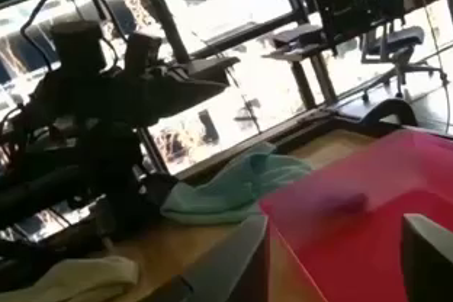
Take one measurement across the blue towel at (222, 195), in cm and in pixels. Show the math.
True size ≈ 20.3 cm
Endpoints: (174, 219), (298, 159)
Apparent size = √((298 − 174)² + (219 − 159)²) = 138 px
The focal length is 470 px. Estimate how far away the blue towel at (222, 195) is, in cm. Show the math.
Depth = focal length × true size ÷ apparent size = 470 × 20.3 ÷ 138 = 69.1 cm
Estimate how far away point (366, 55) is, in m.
3.491
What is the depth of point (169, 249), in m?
0.640
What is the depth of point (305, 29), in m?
2.750
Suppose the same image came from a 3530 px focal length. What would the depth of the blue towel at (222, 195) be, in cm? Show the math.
Depth = focal length × true size ÷ apparent size = 3530 × 20.3 ÷ 138 = 519.3 cm
